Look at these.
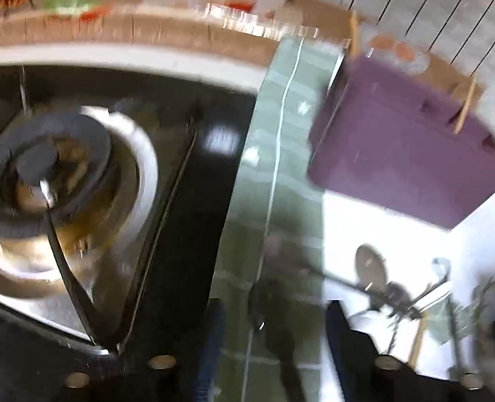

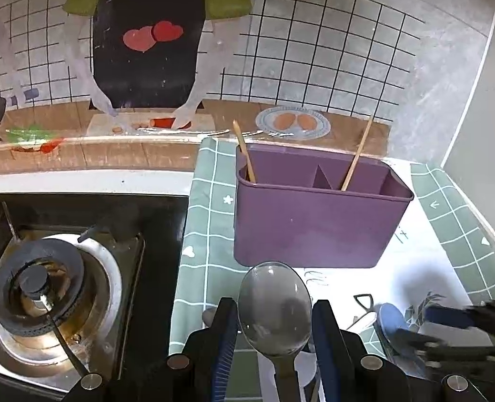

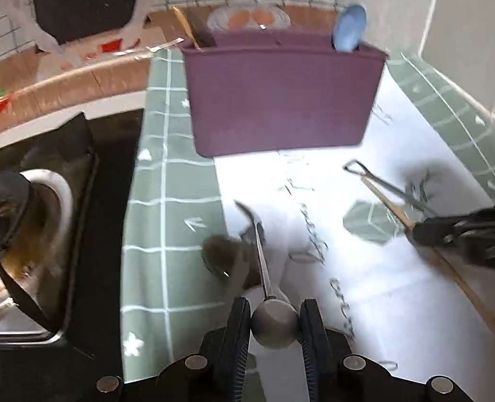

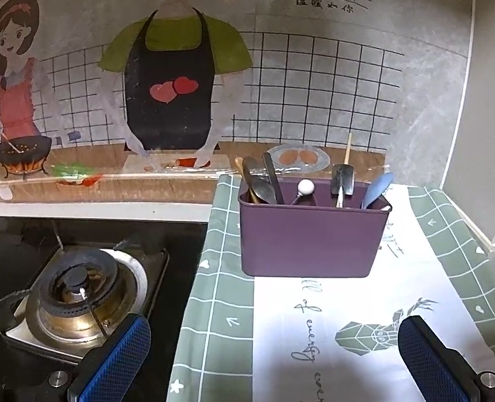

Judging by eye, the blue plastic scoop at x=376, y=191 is 36.7 cm from the camera.
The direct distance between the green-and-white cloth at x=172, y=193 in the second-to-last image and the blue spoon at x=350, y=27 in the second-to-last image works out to 25.3 cm.
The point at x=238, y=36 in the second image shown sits 35.6 cm from the camera.
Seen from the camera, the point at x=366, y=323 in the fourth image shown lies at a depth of 30.2 cm.
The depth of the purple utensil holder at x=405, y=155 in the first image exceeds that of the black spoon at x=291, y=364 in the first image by 4.1 cm.
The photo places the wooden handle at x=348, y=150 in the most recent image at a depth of 48.9 cm.
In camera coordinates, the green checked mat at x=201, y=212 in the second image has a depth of 37.5 cm.
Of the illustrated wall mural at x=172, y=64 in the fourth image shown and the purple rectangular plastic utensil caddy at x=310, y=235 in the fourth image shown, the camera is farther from the illustrated wall mural.
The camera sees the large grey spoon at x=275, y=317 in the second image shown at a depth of 11.8 cm.
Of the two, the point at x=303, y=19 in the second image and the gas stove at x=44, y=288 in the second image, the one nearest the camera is the gas stove at x=44, y=288 in the second image.
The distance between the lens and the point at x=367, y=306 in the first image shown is 19.7 cm.
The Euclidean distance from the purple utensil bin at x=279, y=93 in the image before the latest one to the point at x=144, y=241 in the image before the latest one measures 16.4 cm.
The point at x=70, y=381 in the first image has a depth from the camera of 6.4 cm.
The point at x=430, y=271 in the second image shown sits 33.6 cm from the camera.
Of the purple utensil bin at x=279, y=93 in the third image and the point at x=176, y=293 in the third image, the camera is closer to the point at x=176, y=293 in the third image.
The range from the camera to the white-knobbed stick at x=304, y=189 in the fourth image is 37.9 cm.
